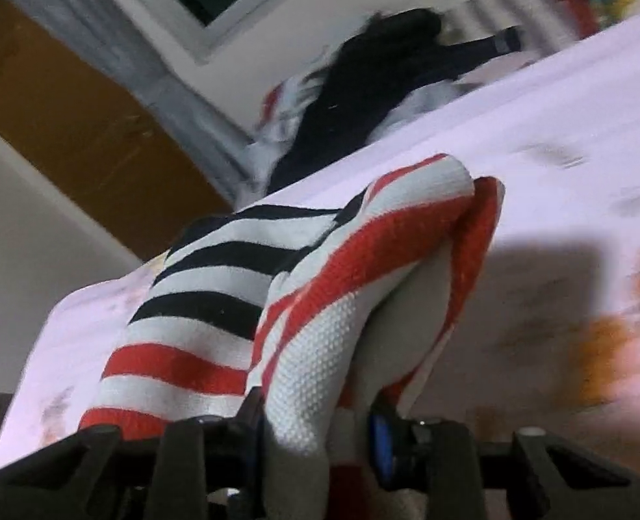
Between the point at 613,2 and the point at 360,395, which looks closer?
the point at 360,395

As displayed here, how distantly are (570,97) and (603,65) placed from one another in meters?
0.05

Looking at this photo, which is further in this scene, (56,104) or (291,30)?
(56,104)

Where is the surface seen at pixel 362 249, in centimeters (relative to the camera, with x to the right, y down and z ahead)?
(1.1, -0.3, 12.0)

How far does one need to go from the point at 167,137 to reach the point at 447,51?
1416 millimetres

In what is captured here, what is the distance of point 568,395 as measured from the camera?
0.711 ft

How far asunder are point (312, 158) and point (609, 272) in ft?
3.20

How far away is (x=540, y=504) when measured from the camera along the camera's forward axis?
0.206 ft

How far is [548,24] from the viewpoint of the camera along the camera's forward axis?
1040mm

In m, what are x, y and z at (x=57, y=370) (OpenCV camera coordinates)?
(-0.443, 0.181, 0.718)

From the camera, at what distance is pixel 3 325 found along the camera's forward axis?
204.2 cm

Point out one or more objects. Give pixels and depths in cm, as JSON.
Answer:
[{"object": "wooden door", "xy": [56, 103], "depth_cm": 205.5}]

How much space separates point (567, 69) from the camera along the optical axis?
1.225ft

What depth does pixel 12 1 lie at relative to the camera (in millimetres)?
1534

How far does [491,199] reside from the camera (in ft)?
0.46

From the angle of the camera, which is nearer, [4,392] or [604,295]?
[604,295]

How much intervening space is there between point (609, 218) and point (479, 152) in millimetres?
149

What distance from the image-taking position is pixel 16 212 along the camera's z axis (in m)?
2.29
